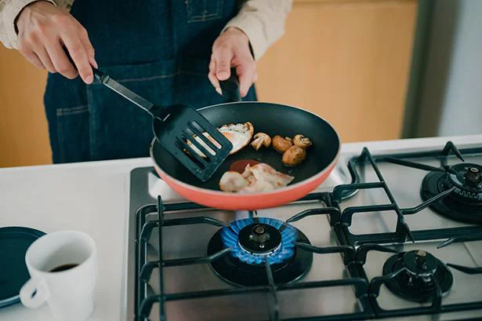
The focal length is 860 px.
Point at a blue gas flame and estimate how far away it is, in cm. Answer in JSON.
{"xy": [260, 258], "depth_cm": 109.6}
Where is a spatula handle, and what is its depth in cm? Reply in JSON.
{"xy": [121, 89], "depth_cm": 115.7}
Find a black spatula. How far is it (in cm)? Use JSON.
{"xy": [180, 132], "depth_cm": 118.3}
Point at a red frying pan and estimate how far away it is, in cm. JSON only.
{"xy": [268, 155], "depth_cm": 125.9}
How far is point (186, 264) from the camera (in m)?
1.073
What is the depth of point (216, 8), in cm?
154.4
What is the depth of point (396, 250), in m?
1.121
